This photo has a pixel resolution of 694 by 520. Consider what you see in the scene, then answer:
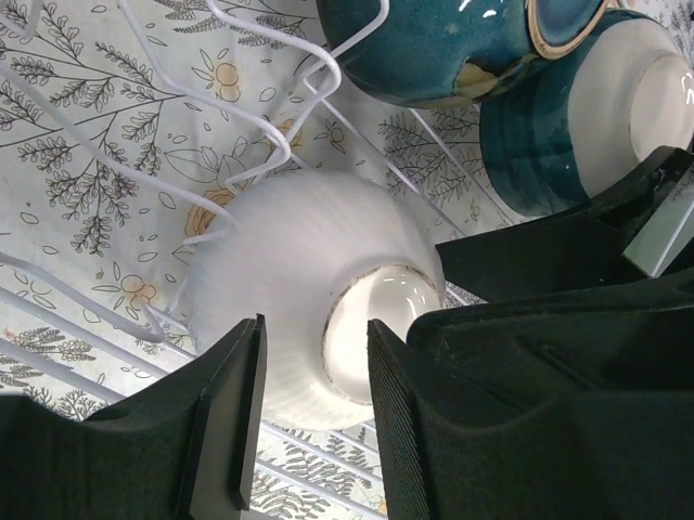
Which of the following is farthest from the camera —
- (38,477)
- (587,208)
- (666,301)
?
(587,208)

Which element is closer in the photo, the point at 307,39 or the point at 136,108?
the point at 136,108

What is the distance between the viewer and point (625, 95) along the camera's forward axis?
216 millimetres

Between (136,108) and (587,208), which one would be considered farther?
(587,208)

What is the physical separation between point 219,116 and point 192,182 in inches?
1.33

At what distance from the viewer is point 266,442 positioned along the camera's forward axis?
0.855ft

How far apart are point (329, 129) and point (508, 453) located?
0.221 m

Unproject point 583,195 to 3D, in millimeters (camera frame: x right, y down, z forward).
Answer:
(112, -31, 228)

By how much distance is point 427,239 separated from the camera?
7.84 inches

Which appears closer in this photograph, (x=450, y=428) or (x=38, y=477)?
(x=38, y=477)

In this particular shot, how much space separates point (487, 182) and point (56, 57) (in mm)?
244

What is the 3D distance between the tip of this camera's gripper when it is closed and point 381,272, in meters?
0.033

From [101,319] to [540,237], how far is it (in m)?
0.208

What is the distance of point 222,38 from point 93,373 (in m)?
0.167

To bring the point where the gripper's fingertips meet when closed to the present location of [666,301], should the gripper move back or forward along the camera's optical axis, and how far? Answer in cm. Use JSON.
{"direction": "back", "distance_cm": 2.5}

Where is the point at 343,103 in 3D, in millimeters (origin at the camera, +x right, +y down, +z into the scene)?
(-2, -83, 247)

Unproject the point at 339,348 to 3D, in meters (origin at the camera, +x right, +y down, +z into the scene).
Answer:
(-0.003, 0.030, 0.160)

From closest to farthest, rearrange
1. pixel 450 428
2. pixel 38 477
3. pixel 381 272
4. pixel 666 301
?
pixel 38 477 → pixel 450 428 → pixel 666 301 → pixel 381 272

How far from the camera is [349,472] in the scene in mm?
294

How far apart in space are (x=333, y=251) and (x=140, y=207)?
0.100m

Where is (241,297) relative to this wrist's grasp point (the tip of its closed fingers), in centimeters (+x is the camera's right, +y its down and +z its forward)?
(-2.7, -0.7, 1.7)

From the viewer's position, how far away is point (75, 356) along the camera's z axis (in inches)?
8.04

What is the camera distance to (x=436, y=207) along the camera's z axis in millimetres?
287

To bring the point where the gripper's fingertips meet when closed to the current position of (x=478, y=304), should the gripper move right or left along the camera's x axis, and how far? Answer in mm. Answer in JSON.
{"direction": "right", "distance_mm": 53}

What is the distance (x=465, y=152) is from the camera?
0.292m

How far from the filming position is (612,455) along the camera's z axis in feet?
0.106

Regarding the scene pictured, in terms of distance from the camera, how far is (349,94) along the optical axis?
0.247 meters
